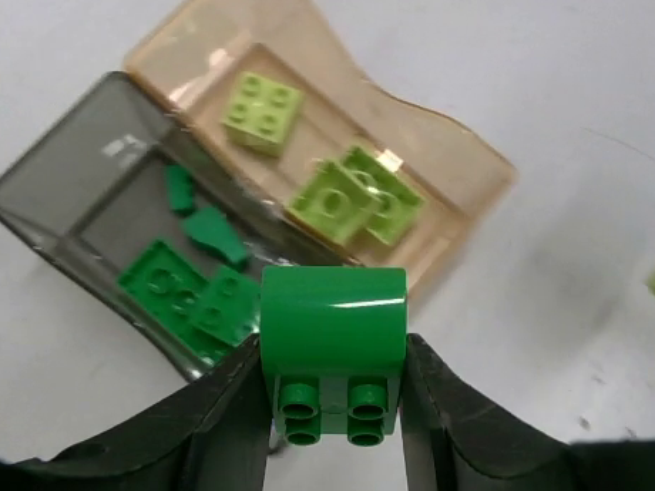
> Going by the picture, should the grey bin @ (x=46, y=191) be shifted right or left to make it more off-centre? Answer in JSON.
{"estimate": "left"}
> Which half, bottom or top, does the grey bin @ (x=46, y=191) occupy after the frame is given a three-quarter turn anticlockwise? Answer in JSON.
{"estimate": "top"}
